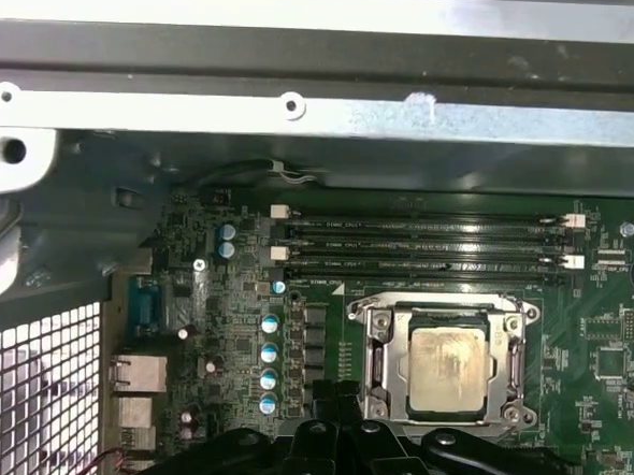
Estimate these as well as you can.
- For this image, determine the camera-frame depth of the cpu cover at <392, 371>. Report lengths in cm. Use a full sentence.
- In camera coordinates, the cpu cover at <392, 371> has a depth of 22 centimeters.
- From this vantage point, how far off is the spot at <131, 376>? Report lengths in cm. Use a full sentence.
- Measured from the camera, the spot at <131, 376> is 19 centimeters away.
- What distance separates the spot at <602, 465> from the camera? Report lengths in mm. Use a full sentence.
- Relative to the camera, the spot at <602, 465> sits at a depth of 232 millimeters.
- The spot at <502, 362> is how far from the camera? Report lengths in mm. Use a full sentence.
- The distance between the lens and the spot at <502, 362> is 221 millimeters.
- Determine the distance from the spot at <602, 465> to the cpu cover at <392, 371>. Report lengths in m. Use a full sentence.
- The estimated distance from the cpu cover at <392, 371> to the spot at <602, 465> is 0.13 meters.
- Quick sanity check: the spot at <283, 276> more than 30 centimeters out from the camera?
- no
